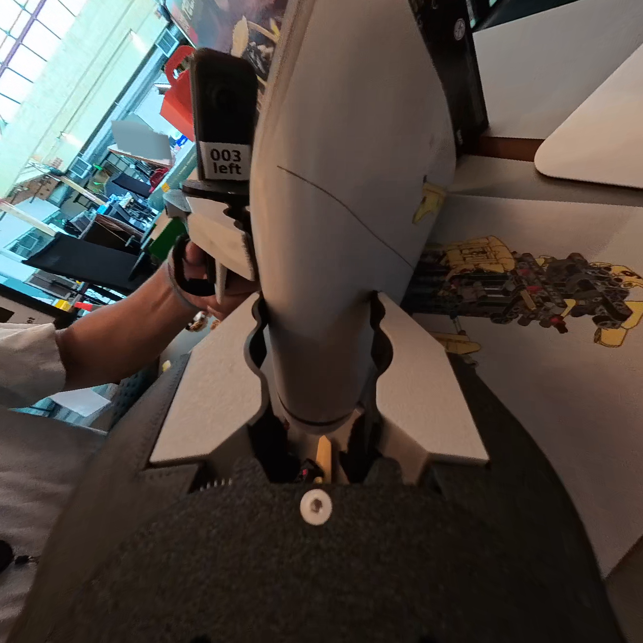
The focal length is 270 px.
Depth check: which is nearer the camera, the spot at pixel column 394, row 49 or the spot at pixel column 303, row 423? the spot at pixel column 394, row 49
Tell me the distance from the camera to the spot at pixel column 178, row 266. roughly 24.0 cm
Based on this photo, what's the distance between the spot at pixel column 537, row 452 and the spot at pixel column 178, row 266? roughly 26.3 cm
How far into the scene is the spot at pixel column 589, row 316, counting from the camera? roughly 13.7 cm
